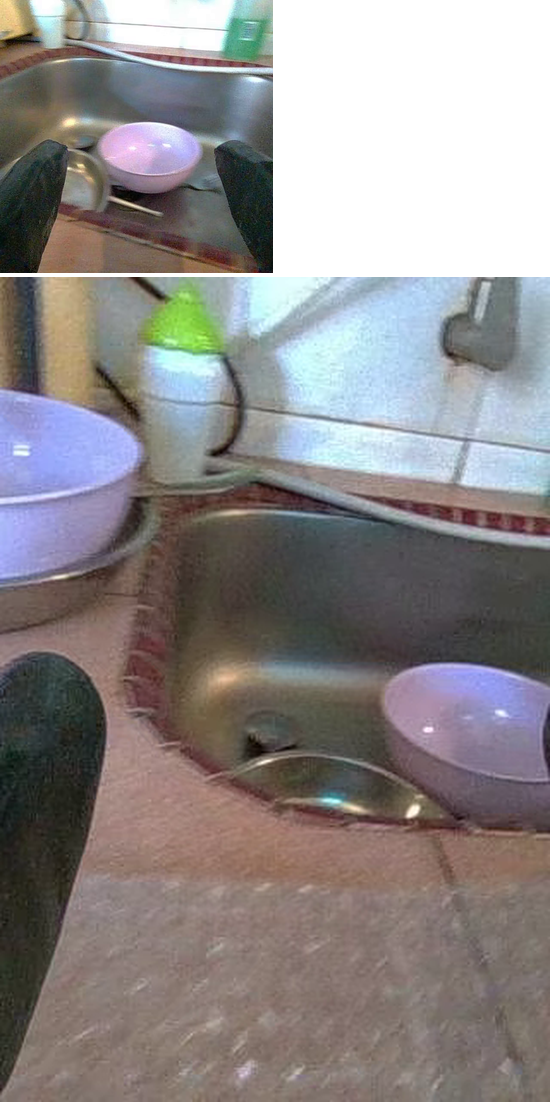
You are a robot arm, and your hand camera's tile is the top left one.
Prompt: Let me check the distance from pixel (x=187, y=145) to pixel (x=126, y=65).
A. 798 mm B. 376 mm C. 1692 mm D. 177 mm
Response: D

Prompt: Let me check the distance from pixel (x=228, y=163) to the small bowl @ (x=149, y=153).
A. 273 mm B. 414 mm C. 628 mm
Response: A

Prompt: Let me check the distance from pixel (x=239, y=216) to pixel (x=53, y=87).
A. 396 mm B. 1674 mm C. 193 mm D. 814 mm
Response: A

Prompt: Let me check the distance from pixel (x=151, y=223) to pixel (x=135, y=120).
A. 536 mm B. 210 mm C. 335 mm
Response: B

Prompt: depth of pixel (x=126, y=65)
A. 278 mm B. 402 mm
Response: B

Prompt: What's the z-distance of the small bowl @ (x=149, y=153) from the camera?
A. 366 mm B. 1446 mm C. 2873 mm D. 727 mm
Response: A

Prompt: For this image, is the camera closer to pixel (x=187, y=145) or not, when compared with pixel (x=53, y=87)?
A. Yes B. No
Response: A

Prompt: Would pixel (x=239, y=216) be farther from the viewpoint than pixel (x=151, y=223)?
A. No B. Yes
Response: A

